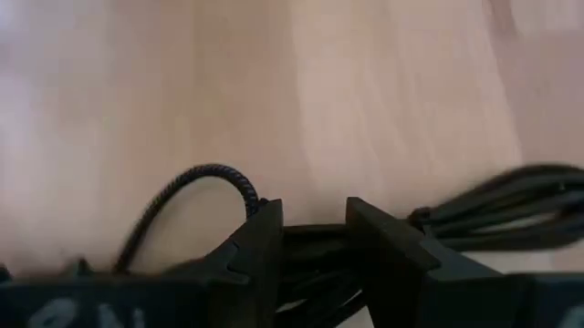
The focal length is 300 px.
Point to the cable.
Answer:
(315, 239)

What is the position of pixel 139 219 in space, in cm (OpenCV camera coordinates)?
(-6.7, 2.4, 12.8)

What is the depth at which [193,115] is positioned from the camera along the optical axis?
136 millimetres

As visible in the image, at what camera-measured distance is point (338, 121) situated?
5.16 inches

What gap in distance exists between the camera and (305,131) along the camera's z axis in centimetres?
13.1

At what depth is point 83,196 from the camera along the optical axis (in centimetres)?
13.2

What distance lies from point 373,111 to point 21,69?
174 millimetres

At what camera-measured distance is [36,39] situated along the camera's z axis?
0.491 ft

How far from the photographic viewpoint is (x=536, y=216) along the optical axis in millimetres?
116

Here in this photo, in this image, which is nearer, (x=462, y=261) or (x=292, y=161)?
(x=462, y=261)

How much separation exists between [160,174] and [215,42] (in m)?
0.068

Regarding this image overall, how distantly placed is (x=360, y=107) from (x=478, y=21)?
0.229 feet

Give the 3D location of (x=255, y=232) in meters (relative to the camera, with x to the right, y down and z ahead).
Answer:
(-0.009, 0.017, 0.076)

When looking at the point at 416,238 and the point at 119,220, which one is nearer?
the point at 416,238

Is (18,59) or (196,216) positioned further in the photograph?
(18,59)

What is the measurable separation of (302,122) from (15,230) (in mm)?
137

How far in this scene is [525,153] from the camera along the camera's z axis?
0.123 metres

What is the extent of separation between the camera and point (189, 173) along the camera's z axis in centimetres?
12.8
